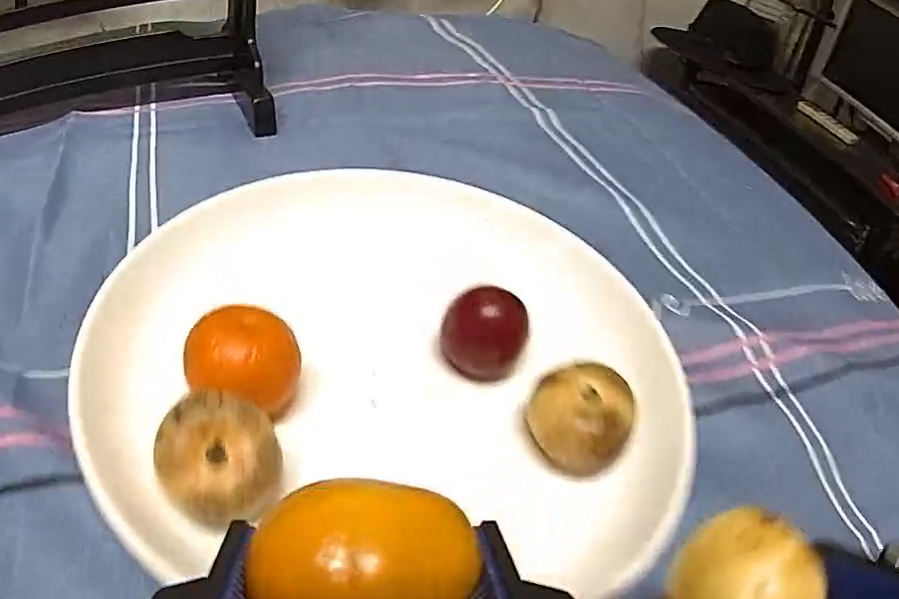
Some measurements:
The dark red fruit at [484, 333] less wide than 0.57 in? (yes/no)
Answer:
no
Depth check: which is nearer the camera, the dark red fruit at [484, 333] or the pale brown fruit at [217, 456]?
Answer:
the pale brown fruit
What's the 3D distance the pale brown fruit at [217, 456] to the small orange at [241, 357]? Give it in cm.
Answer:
~4.0 cm
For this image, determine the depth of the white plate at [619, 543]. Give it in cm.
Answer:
~20.2 cm
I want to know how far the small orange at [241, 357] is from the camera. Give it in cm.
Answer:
~21.8 cm
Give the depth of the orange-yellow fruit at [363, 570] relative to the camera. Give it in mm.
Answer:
~93 mm
